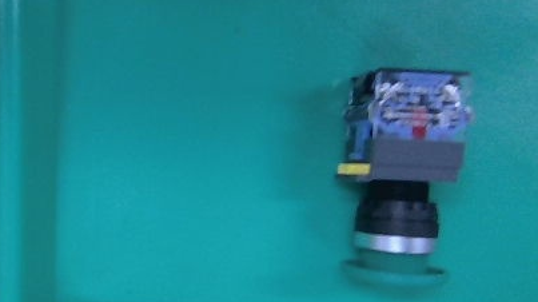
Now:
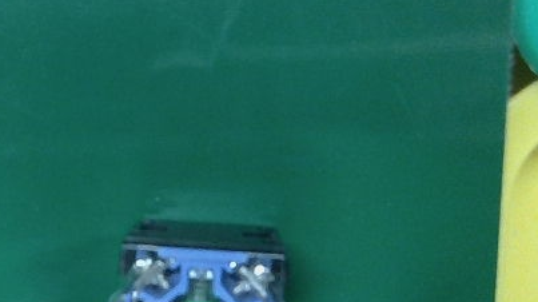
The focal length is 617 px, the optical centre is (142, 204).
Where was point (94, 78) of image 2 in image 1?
out of view
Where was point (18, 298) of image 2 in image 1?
out of view
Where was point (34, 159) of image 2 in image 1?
out of view
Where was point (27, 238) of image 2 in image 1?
out of view
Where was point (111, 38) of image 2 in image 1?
out of view
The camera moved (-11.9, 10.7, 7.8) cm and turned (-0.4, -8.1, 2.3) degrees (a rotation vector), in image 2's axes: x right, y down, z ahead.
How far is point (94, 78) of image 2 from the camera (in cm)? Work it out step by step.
In image 1: out of view, so can't triangulate
Estimated depth: about 14.3 cm
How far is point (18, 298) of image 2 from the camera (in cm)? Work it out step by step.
In image 1: out of view, so can't triangulate
Estimated depth: about 15.7 cm
